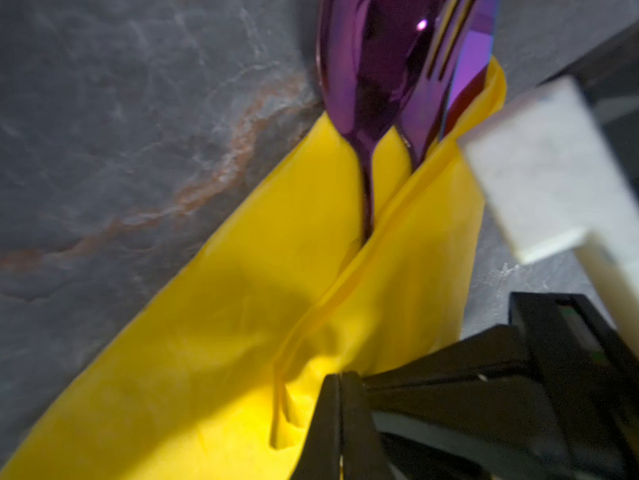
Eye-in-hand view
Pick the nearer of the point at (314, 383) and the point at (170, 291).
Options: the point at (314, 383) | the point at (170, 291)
the point at (170, 291)

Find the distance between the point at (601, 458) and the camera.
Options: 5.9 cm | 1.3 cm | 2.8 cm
5.9 cm

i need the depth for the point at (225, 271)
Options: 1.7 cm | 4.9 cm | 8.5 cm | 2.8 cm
8.5 cm

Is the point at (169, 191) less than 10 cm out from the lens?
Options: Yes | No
Yes

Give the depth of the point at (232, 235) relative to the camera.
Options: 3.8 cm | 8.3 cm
8.3 cm

